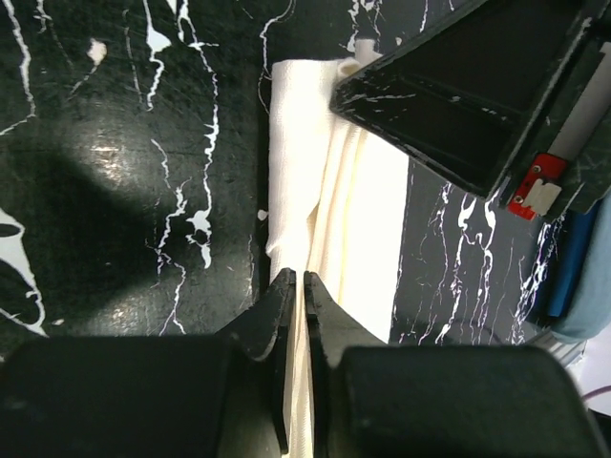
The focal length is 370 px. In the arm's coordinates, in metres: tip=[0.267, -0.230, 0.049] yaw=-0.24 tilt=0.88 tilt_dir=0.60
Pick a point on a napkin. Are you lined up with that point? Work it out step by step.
Napkin: pixel (363, 219)
Going straight down, the gripper lands at: (250, 255)
Offset right in the picture ≈ 0.057 m
Offset up in the picture ≈ 0.013 m
Picture right, in the arm's axes = (cos(yaw), sin(yaw)) = (cos(-0.24), sin(-0.24)) = (0.971, -0.238)
Picture up, in the arm's axes = (-sin(yaw), cos(yaw)) = (0.238, 0.971)
Move = offset right × picture right + offset up × picture up = 0.057 × (0.971, -0.238) + 0.013 × (0.238, 0.971) = (0.058, -0.001) m
New position = tip + move = (0.267, -0.230) + (0.058, -0.001) = (0.325, -0.231) m
Length of the move = √(0.058² + (-0.001)²) = 0.058 m
Lined up (within 0.02 m)? 0.058 ≥ 0.02, so no
